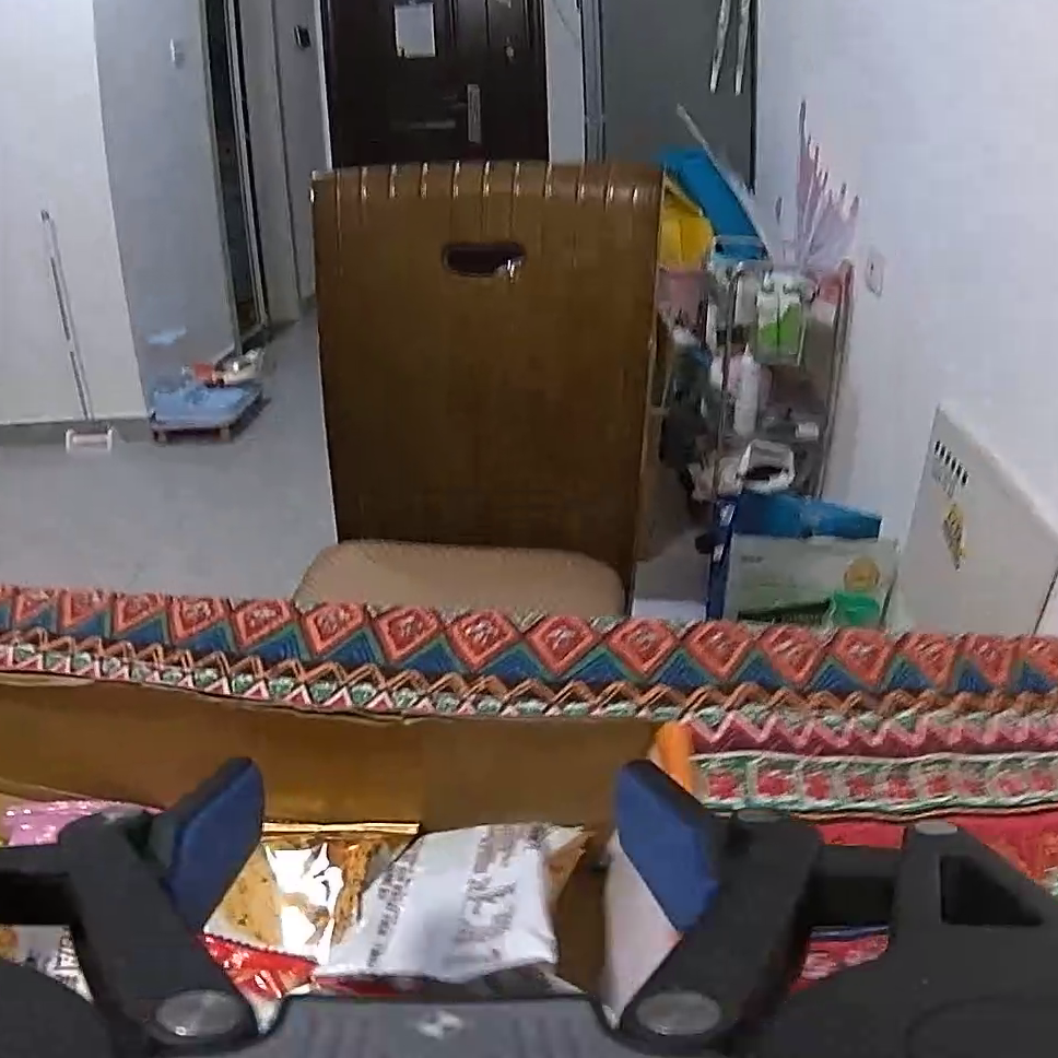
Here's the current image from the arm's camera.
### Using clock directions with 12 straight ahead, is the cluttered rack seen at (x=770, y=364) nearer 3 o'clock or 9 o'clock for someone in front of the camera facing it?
9 o'clock

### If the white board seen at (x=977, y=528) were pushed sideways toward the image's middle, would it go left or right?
Left

